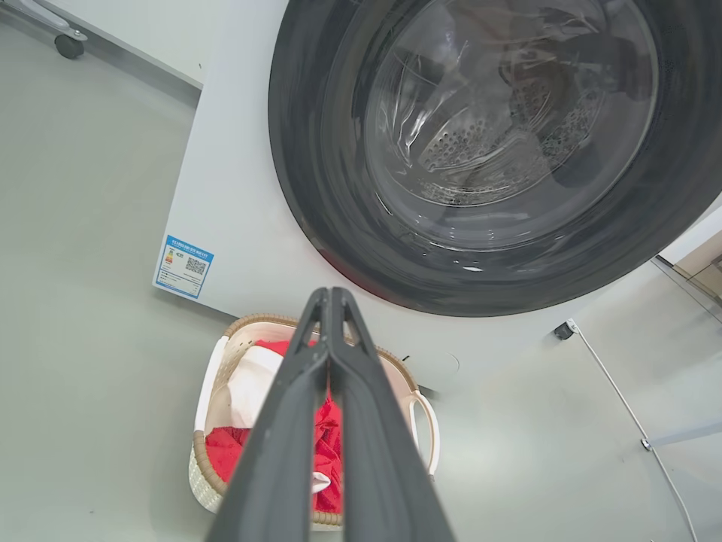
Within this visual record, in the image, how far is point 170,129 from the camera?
983 millimetres

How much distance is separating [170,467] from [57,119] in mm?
830

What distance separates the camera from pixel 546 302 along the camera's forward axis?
20.93 inches

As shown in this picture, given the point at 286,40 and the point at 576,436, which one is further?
the point at 576,436

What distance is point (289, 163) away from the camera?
1.350 feet

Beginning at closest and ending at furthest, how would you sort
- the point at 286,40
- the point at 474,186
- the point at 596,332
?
the point at 286,40 < the point at 474,186 < the point at 596,332

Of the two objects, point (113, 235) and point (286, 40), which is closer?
point (286, 40)

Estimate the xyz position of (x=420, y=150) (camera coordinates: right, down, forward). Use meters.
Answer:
(0.072, -0.146, 0.464)

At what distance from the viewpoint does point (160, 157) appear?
88.1 cm

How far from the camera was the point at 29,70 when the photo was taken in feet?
2.77

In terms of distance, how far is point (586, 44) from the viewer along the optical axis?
0.38 m

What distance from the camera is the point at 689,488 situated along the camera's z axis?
3.655ft

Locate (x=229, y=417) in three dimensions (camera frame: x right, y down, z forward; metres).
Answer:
(-0.172, 0.193, 0.459)

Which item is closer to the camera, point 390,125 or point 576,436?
point 390,125

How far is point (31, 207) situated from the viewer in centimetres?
59.8

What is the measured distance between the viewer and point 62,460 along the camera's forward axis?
1.298 ft

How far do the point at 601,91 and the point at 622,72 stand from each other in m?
0.02

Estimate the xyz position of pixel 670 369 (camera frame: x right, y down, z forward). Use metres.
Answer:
(1.457, 0.467, 1.787)

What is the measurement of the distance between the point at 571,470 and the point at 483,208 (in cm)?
77.3

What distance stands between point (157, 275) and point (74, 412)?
9.14 inches

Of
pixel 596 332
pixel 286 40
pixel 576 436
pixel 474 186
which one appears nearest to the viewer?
pixel 286 40

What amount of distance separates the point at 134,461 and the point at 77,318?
0.789 feet

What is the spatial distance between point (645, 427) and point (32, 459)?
1.62m
